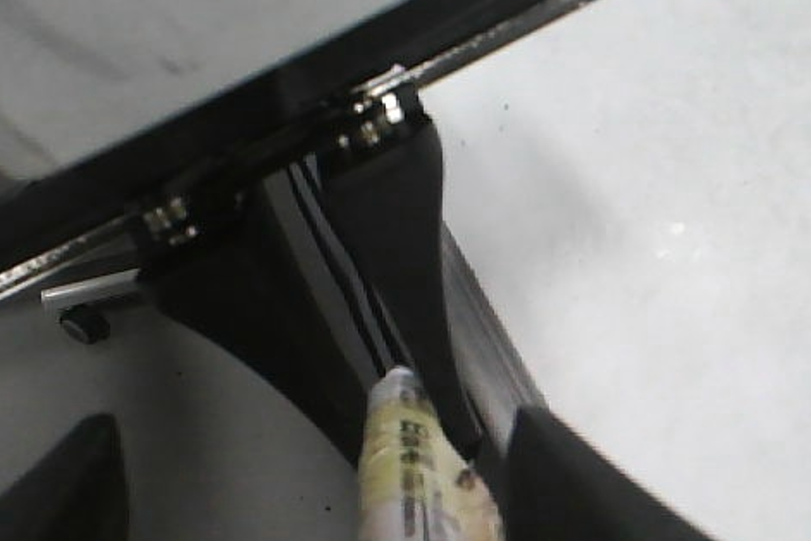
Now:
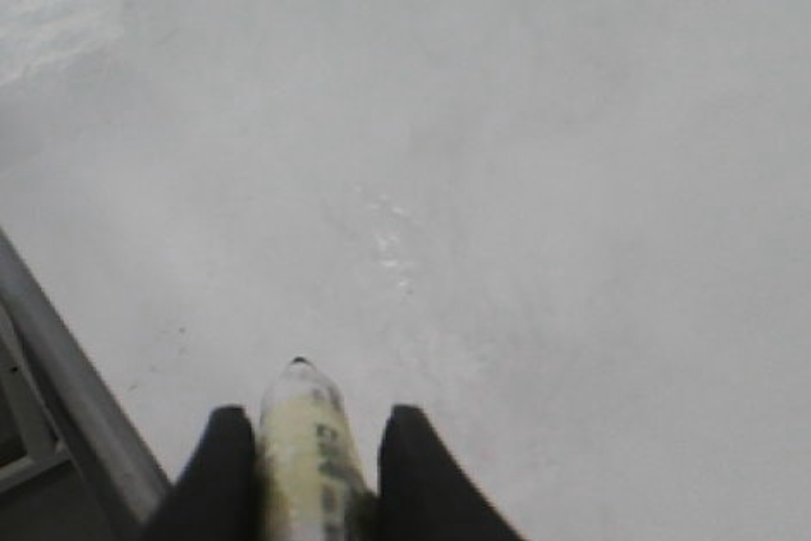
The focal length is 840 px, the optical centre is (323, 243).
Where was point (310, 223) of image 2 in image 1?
[690, 7]
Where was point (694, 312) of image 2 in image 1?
out of view
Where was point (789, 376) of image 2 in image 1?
out of view
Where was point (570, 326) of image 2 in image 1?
out of view
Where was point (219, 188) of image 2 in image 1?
out of view
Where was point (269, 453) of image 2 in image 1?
on the gripper
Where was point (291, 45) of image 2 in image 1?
out of view
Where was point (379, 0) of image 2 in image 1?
out of view
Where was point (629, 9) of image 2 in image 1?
out of view
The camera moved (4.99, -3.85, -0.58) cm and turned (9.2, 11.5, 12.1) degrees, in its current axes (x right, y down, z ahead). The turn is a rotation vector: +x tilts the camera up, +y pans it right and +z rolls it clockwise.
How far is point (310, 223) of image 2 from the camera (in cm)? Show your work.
In image 1: (690, 7)
Lens distortion: small
Corrected for the turn = (690, 7) rotated by (-9.2, -11.5, -12.1) degrees = (457, 108)
Disparity in x = 457 - 310 = 147 px
Pixels from centre = 457 - 323 = 134 px
Depth = (focal length * move right - pixels from centre * move ahead) / disparity = (840 * 4.99 - 134 * (-0.58)) / 147 = (4191.6 - (-77.72)) / 147 = 4269.32 / 147 = 29.0 cm
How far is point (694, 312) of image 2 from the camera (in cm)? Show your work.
In image 1: out of view, so can't triangulate
Estimated depth ≈ 21.5 cm
